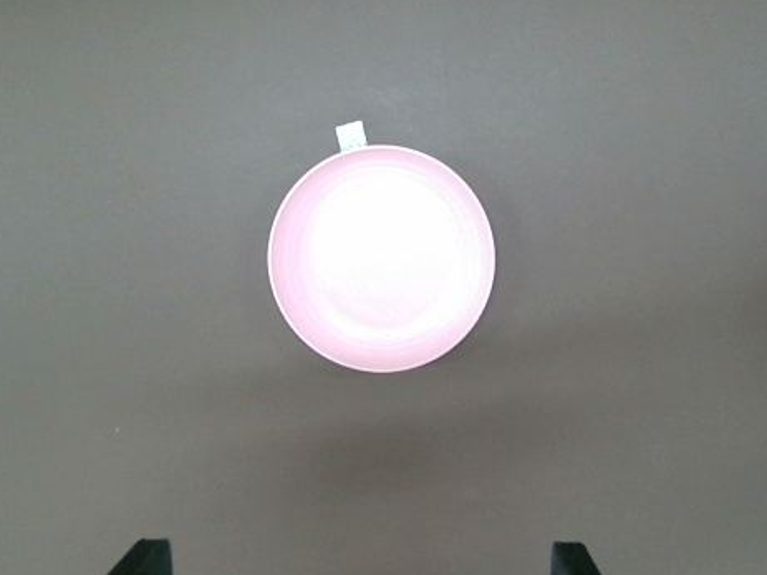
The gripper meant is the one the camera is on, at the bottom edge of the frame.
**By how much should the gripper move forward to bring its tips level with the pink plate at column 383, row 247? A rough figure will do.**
~0.42 meters

